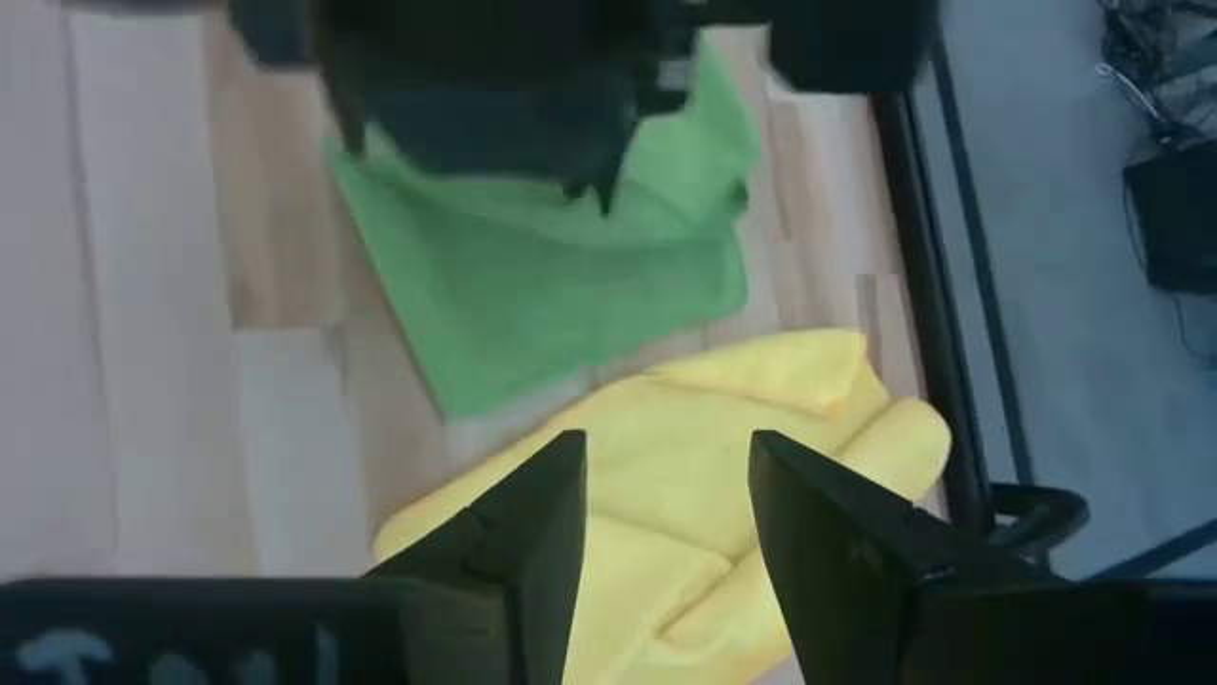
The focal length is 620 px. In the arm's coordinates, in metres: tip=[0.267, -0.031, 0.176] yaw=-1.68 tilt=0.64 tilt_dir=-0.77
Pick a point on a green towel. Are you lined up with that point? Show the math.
Green towel: pixel (535, 284)
Where the gripper would land, going straight down: (461, 436)
Offset right in the picture ≈ 0.033 m
Offset up in the picture ≈ 0.075 m
Picture right, in the arm's axes = (cos(yaw), sin(yaw)) = (cos(-1.68), sin(-1.68)) = (-0.109, -0.994)
Picture up, in the arm's axes = (-sin(yaw), cos(yaw)) = (0.994, -0.109)
Move = offset right * picture right + offset up * picture up = 0.033 * (-0.109, -0.994) + 0.075 * (0.994, -0.109) = (0.071, -0.041) m
New position = tip + move = (0.267, -0.031) + (0.071, -0.041) = (0.338, -0.072) m
Distance to move = sqrt(0.071^2 + (-0.041)^2) = 0.082 m
Lined up (within 0.02 m)? 0.082 >= 0.02, so no
